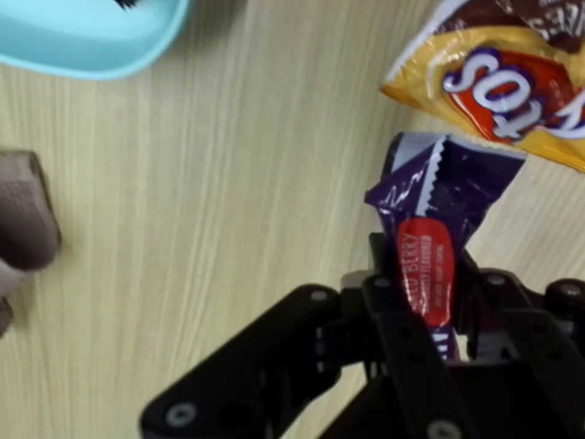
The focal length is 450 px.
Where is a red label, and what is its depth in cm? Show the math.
Position in the image: (425, 261)
Edges: (419, 217), (438, 327)
Span in pixels = sqrt((438 - 419)**2 + (327 - 217)**2) = 112 px
True span ~ 3.5 cm
Distance = focal length * true span / span in pixels = 450 * 3.5 / 112 = 14.1 cm
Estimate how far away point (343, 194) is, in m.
0.270
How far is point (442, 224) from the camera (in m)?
0.146
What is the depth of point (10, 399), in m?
0.435
